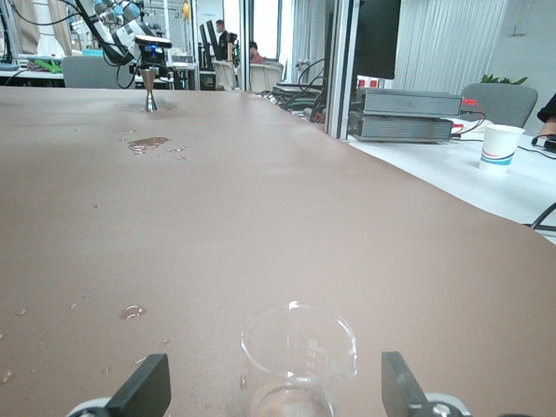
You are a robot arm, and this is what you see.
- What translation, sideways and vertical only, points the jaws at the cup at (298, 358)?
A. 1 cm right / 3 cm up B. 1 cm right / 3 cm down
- B
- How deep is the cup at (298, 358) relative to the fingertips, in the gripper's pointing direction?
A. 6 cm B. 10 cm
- A
